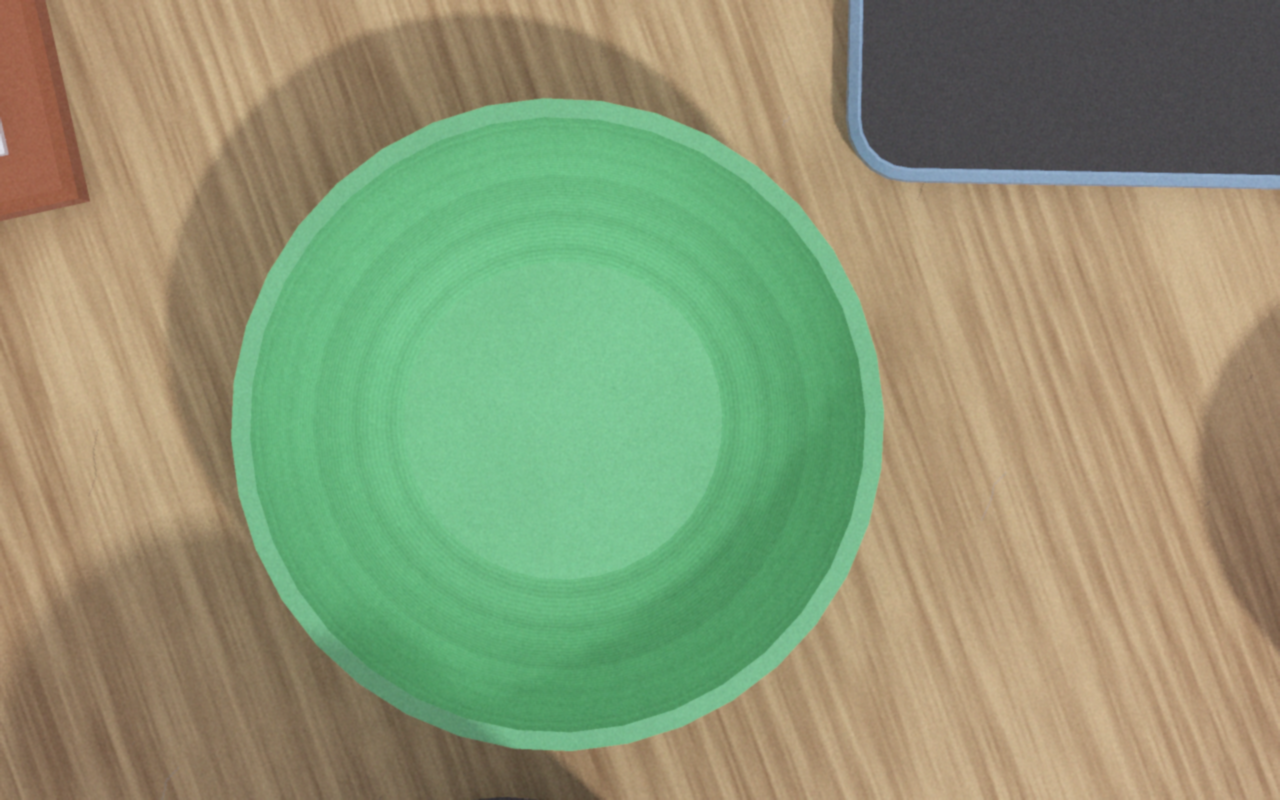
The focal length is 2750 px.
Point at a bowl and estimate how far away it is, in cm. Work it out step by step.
Pixel: (557, 424)
Opposite edges: (240, 354), (874, 495)
Size in pixels = sqrt((874 - 240)^2 + (495 - 354)^2) = 649 px
Real size: about 10.5 cm
Distance from the camera = focal length * real size / size in pixels = 2750 * 10.5 / 649 = 44.5 cm
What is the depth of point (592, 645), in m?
0.464
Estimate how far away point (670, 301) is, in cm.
47.2
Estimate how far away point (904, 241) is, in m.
0.476
